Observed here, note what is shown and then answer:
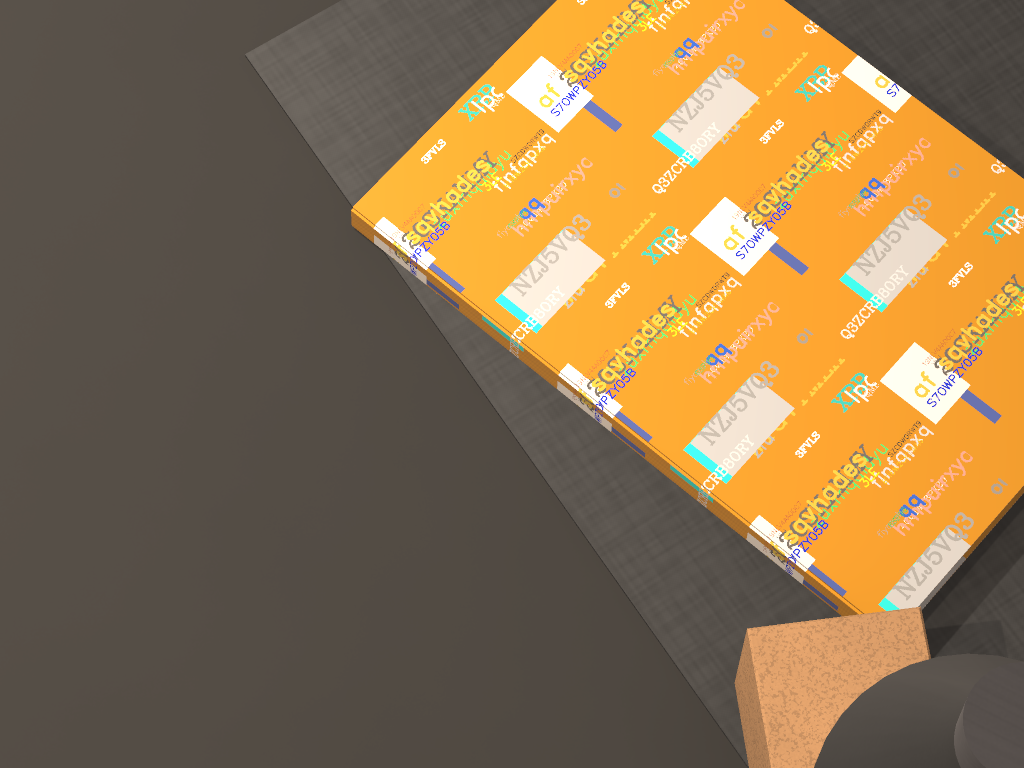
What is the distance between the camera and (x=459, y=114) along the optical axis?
4.026ft

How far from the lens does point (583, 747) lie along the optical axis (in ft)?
3.783

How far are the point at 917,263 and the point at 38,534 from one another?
309 mm

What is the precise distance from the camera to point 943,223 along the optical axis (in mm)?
1214

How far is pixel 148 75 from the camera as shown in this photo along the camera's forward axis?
1248 mm

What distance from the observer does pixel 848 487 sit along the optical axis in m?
1.175

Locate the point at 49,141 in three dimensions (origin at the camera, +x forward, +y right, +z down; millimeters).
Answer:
(1237, -161, -84)

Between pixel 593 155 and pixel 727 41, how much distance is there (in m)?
0.065

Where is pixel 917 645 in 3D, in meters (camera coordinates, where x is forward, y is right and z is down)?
(1.109, 0.126, 0.081)

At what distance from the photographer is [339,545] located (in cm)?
117.9

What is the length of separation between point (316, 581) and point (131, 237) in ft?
0.465

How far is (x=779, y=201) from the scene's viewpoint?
1.216 m

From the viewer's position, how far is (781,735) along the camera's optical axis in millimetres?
1097

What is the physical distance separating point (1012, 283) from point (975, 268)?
0.013 meters

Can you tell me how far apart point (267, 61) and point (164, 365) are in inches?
4.73

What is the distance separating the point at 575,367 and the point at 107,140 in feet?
0.611

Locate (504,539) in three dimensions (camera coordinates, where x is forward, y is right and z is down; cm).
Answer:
(118.1, -0.2, 5.2)

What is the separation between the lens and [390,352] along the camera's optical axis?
1.207 meters
